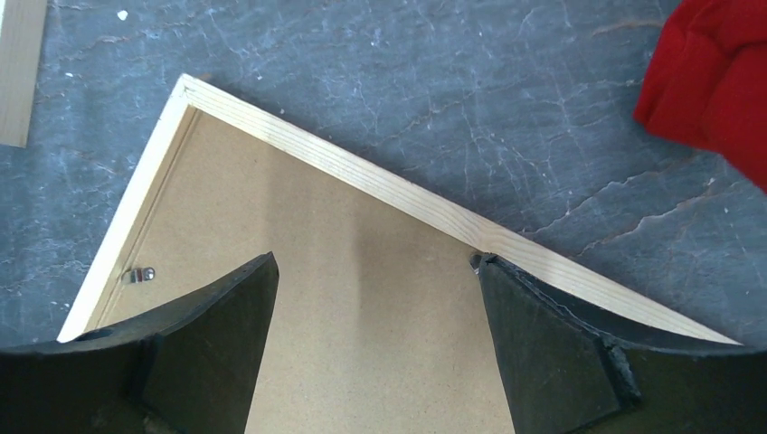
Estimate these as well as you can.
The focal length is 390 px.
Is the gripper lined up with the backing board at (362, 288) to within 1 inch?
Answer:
nope
